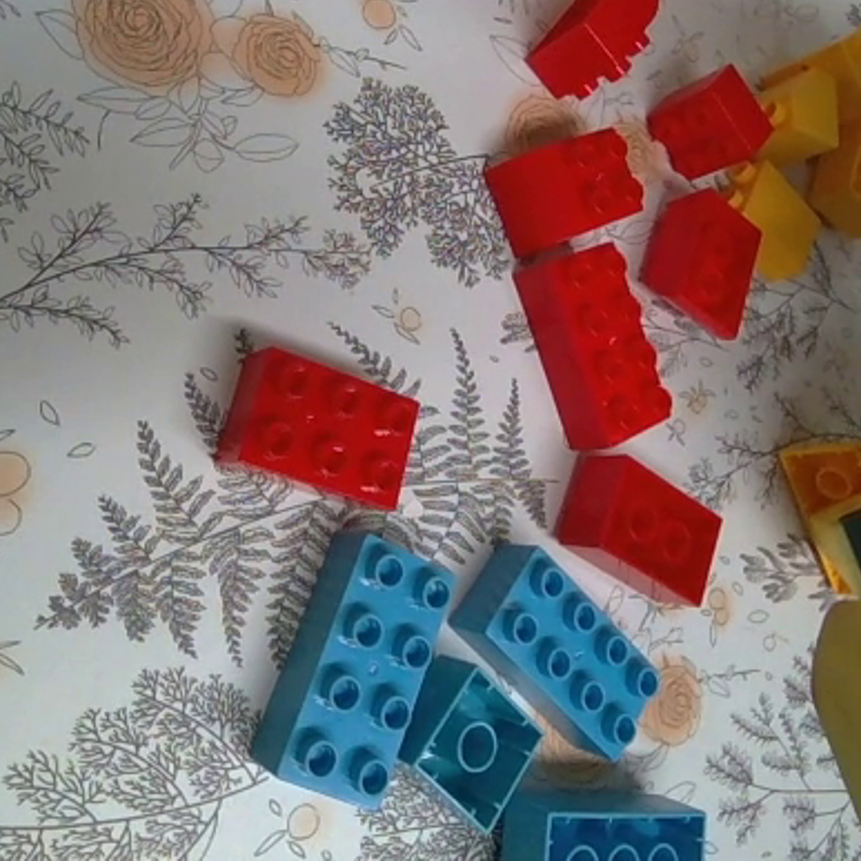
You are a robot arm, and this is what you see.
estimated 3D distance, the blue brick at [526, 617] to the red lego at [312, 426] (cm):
9
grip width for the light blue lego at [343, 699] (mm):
35
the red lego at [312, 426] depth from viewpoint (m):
0.23
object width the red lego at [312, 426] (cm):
3
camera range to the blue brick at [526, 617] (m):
0.25
